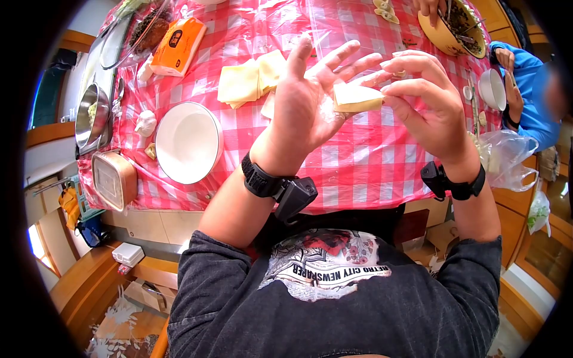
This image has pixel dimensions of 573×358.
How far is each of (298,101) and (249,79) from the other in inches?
5.88

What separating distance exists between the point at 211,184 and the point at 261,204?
136 mm

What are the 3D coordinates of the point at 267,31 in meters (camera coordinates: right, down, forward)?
(-0.069, -0.272, 0.253)

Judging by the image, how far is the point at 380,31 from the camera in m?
0.267

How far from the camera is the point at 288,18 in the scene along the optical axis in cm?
25.0

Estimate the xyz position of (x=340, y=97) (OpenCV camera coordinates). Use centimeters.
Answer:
(4.1, -9.4, 19.5)

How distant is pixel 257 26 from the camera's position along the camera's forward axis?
245 mm

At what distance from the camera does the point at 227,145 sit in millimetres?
303

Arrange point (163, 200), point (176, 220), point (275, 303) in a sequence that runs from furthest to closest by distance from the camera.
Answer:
point (176, 220)
point (163, 200)
point (275, 303)

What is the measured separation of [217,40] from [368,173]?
396 mm

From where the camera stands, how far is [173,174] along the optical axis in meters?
0.238

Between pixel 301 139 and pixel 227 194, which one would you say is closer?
pixel 301 139

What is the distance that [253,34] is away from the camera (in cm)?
25.4

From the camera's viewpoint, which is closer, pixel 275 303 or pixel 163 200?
pixel 275 303

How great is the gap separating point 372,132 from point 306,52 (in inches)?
8.17

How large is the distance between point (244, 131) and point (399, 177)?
0.314 m

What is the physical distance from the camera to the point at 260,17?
235 millimetres

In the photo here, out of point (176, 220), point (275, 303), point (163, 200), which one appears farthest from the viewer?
point (176, 220)

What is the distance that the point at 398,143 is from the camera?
1.068ft

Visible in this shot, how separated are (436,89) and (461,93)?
358mm

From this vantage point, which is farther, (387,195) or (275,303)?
(387,195)

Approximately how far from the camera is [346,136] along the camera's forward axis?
1.035 ft

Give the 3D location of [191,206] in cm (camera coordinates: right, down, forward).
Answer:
(-23.3, 5.9, 32.3)
